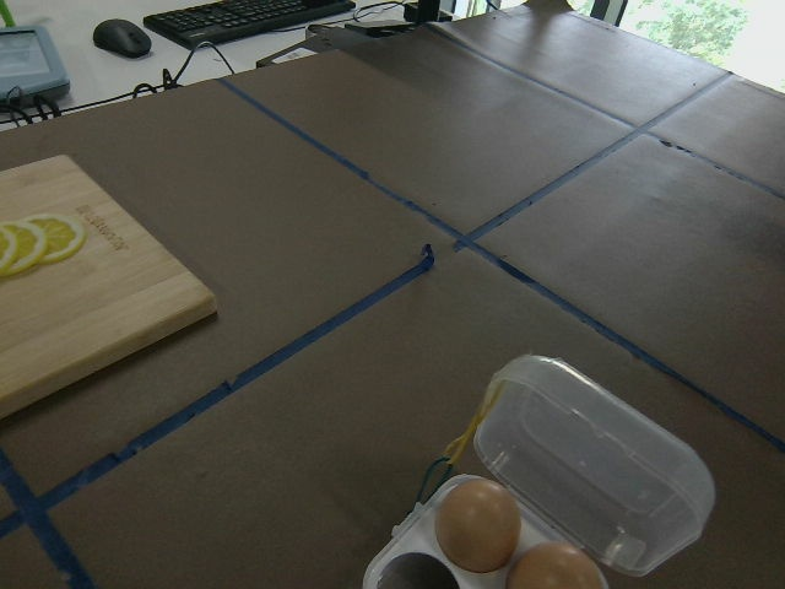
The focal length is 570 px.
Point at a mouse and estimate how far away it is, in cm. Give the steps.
Position in the image: (120, 38)
Edge pixels: (96, 28), (151, 48)
Apparent span = √((151 - 96)² + (48 - 28)²) = 59 px
Actual span ≈ 9.7 cm
Depth = focal length · actual span / apparent span = 570 · 9.7 / 59 = 93.7 cm
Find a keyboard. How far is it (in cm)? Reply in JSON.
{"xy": [244, 19], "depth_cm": 108.4}
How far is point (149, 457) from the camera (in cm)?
34.3
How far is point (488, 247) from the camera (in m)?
0.540
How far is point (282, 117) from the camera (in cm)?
66.6
